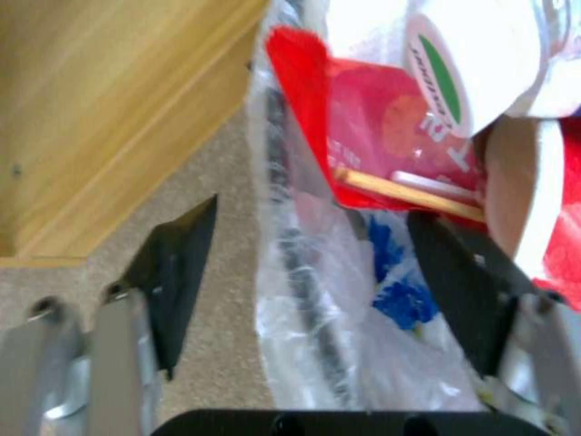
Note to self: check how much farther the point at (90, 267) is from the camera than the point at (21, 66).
About 0.079 m.

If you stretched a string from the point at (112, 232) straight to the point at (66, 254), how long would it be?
About 0.056 m.

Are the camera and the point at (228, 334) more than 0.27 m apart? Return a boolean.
True

